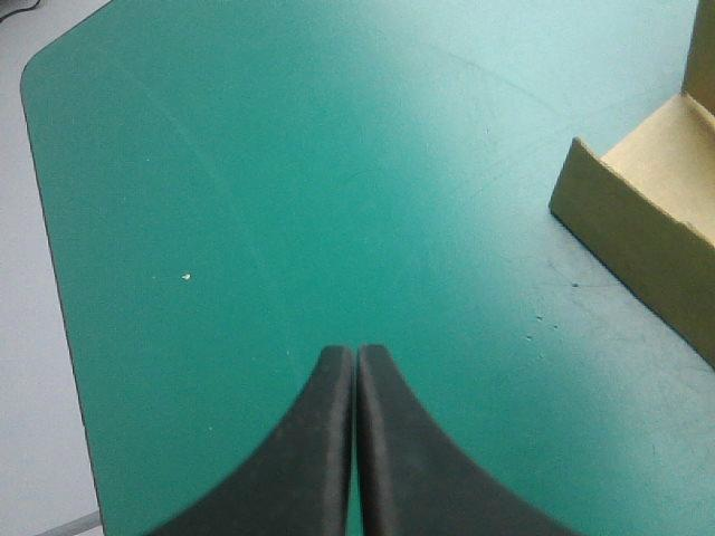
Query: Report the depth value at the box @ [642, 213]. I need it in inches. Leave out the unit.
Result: 10.2
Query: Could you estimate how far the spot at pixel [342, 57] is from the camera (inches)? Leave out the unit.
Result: 17.3
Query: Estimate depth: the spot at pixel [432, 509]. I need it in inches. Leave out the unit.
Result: 2.5
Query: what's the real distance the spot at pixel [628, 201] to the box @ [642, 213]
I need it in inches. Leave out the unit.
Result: 0.3
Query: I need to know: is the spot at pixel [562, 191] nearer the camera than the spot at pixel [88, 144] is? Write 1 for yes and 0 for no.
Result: 1
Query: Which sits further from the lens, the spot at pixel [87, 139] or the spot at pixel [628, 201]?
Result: spot at pixel [87, 139]
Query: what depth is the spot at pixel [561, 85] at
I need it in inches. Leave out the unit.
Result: 14.6
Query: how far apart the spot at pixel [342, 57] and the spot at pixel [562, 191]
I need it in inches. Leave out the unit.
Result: 8.3
